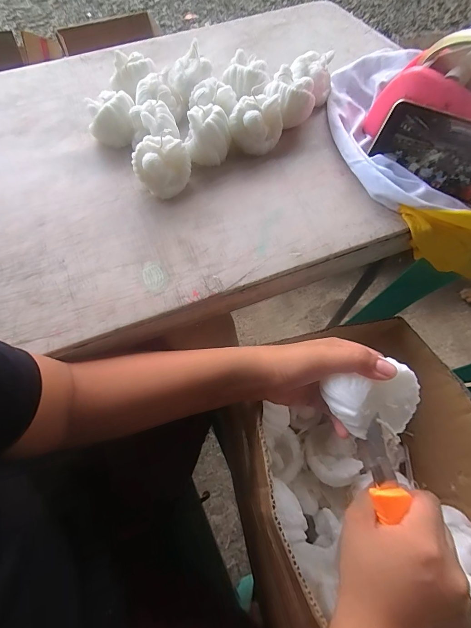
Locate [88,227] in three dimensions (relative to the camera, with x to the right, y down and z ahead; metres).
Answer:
(-0.176, -0.103, 0.356)

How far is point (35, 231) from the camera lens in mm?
349

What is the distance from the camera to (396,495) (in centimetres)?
28.5

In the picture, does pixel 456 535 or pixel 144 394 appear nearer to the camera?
pixel 144 394

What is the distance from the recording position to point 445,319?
3.882 ft

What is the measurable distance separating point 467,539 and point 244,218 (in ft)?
1.299

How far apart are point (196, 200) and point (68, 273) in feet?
0.570

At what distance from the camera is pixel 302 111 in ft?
1.384

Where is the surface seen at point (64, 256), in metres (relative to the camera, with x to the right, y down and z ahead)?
(-0.194, -0.066, 0.339)

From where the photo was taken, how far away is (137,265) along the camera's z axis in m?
0.343

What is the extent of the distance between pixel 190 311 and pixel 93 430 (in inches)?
5.70

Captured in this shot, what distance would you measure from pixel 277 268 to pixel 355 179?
170mm

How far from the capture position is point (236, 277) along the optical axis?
0.347 metres

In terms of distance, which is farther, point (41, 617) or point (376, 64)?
point (376, 64)

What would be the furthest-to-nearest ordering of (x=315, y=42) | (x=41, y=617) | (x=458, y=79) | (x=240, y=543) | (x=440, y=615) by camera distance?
(x=240, y=543)
(x=315, y=42)
(x=458, y=79)
(x=440, y=615)
(x=41, y=617)

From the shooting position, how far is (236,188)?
1.306 ft

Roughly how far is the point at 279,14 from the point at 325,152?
1.416 feet

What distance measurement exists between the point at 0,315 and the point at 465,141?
526 millimetres

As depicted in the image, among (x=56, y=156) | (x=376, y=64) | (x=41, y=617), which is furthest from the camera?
(x=376, y=64)

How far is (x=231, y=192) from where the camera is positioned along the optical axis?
394mm

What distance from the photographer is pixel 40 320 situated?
312 millimetres

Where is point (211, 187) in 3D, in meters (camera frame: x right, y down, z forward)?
(-0.032, -0.164, 0.397)

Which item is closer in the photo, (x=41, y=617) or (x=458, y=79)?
(x=41, y=617)
